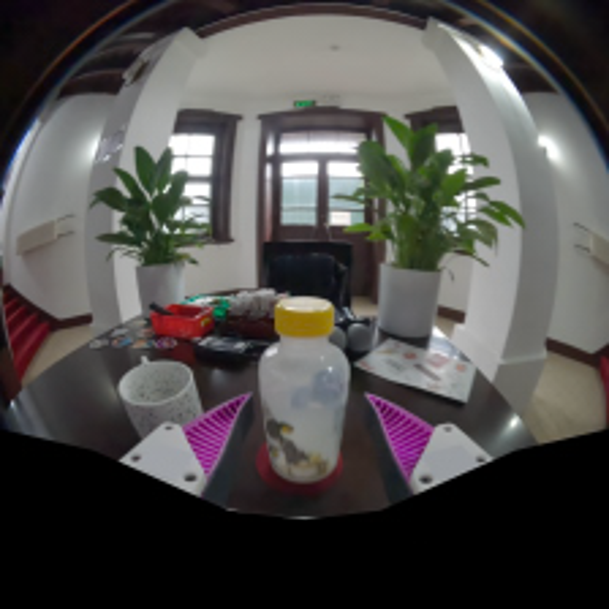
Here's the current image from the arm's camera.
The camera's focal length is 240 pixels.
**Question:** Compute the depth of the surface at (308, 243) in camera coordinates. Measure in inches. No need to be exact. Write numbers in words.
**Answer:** forty-three inches

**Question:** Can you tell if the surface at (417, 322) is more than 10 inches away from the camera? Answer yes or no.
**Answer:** yes

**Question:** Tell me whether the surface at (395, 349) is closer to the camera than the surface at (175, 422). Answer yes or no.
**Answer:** no

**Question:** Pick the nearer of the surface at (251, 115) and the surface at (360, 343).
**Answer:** the surface at (360, 343)

